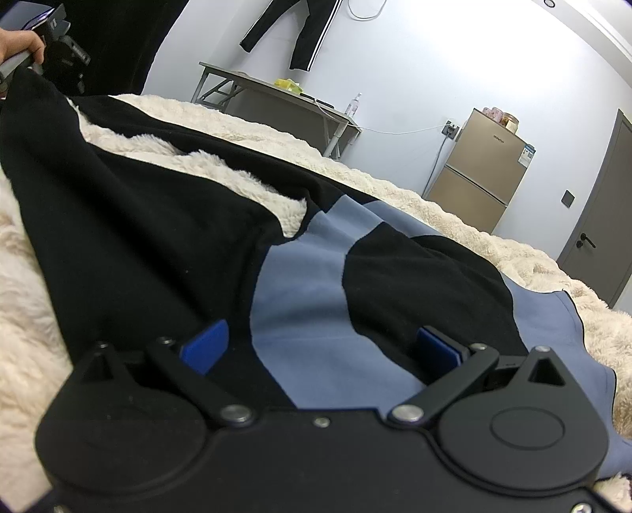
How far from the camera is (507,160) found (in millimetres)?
1102

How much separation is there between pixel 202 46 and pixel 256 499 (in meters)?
2.313

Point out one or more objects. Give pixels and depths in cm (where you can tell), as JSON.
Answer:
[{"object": "grey door", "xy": [604, 220]}, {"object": "folding table", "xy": [262, 85], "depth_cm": 127.9}, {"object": "long black sleeve", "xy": [59, 157]}, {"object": "tan fridge", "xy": [481, 166], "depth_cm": 115.1}, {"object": "cream fluffy blanket", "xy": [395, 193]}]

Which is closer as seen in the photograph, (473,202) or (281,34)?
(473,202)

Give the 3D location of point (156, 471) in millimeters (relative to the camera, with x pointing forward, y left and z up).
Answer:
(37, 31, -39)

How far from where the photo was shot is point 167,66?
4.667 ft

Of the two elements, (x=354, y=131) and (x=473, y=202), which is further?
(x=354, y=131)

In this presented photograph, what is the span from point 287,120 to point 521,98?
4.836 ft

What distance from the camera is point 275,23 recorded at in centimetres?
149.1

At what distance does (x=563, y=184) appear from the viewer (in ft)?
4.414

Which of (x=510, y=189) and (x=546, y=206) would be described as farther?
(x=546, y=206)

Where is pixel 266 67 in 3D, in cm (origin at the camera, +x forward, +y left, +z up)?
(159.4, 38.3, 125.2)

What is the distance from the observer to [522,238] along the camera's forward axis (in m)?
1.509

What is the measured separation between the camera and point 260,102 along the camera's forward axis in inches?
65.42

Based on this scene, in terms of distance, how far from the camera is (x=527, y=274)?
0.557m

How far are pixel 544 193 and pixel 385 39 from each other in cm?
135.1

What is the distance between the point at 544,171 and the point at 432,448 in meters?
1.954

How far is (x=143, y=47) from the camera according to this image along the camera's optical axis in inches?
41.89
